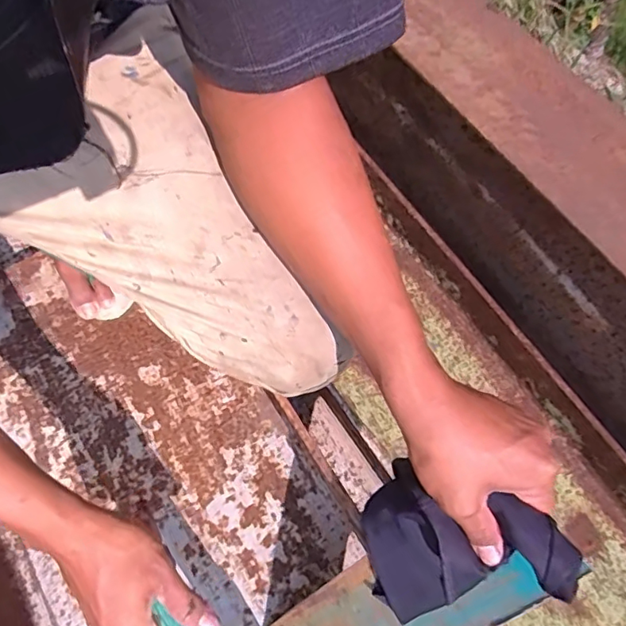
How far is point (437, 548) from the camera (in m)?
0.369
